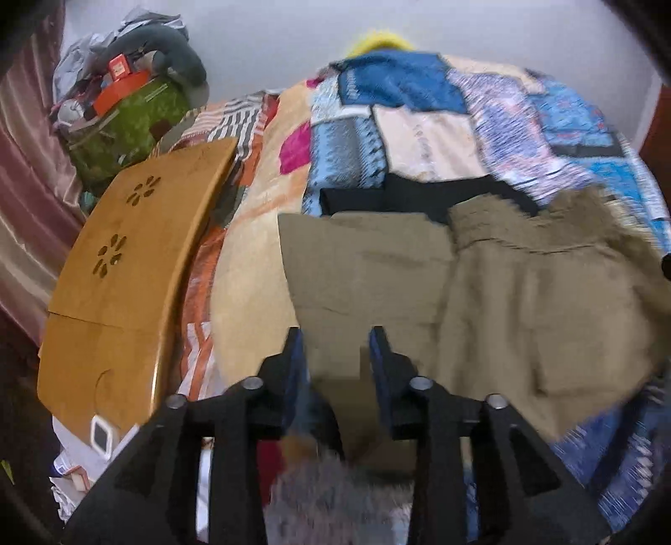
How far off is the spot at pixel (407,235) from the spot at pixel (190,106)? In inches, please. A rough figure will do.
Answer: 57 inches
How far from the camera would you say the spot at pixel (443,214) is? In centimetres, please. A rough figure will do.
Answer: 23 centimetres
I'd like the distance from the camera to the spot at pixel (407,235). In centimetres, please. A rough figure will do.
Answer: 18 centimetres
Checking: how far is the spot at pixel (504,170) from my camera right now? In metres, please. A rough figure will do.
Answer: 0.28 metres
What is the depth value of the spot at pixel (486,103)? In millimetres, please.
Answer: 306 millimetres
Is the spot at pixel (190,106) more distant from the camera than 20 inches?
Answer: Yes
